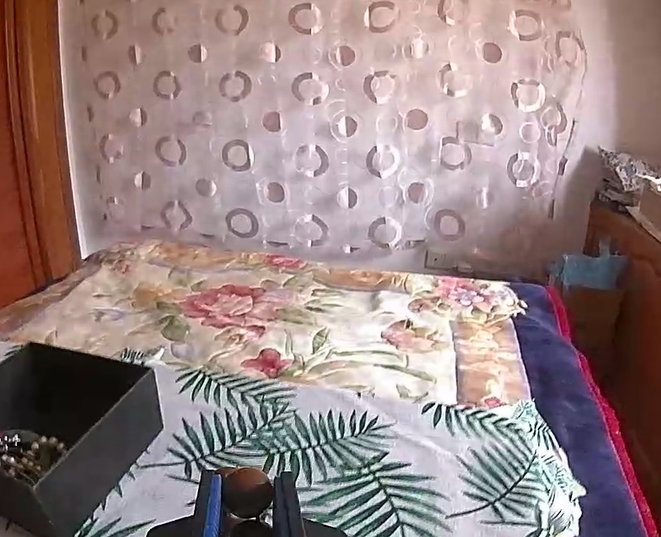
Taking depth into account, pixel (300, 42) and pixel (354, 161) are 1.9 feet apart.
Pixel (354, 161) sits 6.7 feet from the camera.
Pixel (107, 206) lies at roughly 7.3 feet from the camera.
